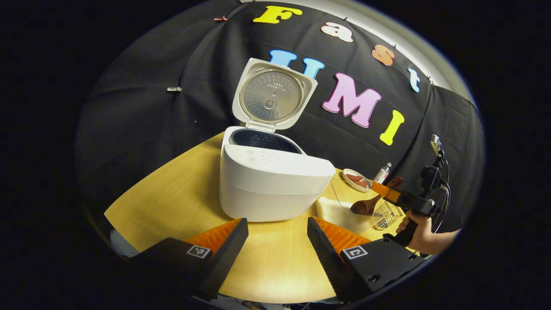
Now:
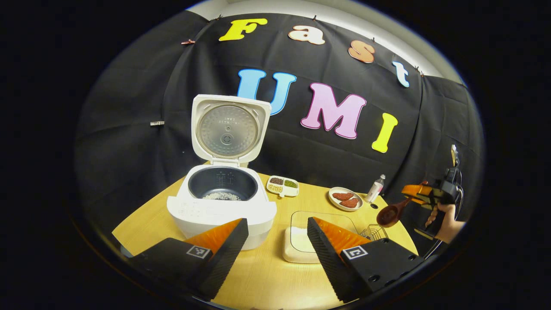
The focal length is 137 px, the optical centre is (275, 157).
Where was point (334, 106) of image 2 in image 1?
[354, 95]
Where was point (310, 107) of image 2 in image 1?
[332, 93]
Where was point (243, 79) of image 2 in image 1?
[274, 58]
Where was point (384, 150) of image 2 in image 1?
[389, 142]
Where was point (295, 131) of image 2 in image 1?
[316, 112]
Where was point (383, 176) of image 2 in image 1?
[389, 164]
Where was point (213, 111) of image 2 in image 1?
[264, 75]
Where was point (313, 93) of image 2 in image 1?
[337, 81]
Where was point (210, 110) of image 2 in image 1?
[261, 74]
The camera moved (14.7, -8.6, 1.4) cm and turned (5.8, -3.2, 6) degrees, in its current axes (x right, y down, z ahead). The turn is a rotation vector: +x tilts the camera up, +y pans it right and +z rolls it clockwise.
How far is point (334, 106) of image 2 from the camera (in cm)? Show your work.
In image 1: (354, 95)
Lens distortion: too large to triangulate
Depth by eye ≈ 67.9 cm
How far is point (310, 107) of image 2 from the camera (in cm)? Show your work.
In image 1: (332, 93)
Lens distortion: too large to triangulate
Depth by eye ≈ 70.3 cm
